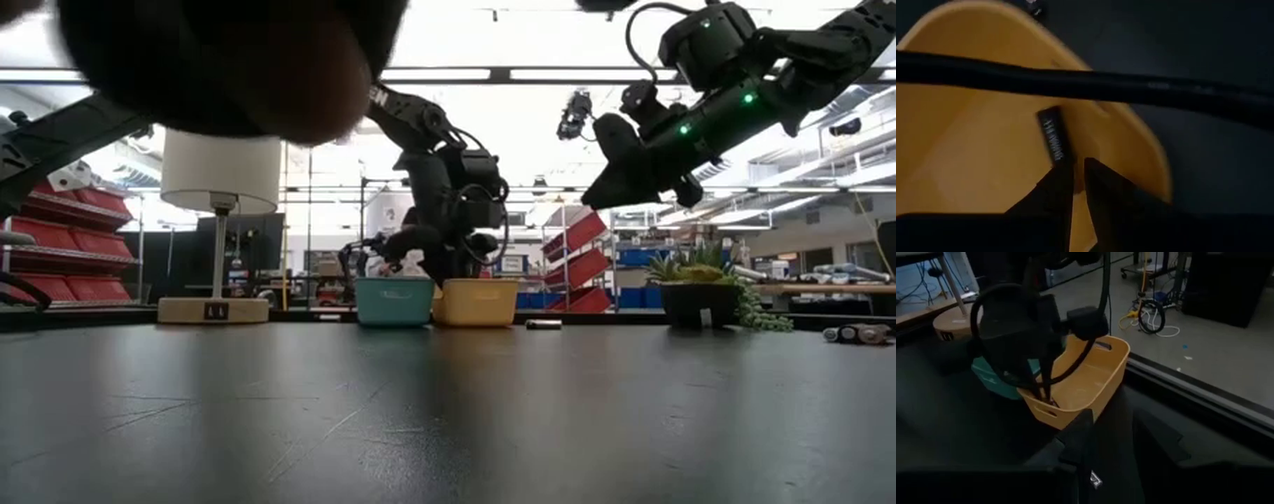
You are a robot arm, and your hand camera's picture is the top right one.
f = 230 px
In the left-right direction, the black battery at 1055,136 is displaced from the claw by 1cm left.
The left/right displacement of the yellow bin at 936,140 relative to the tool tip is 8cm left.
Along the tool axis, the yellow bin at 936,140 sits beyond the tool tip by 2cm.
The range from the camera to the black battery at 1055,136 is 12cm.
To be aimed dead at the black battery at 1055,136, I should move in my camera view up.
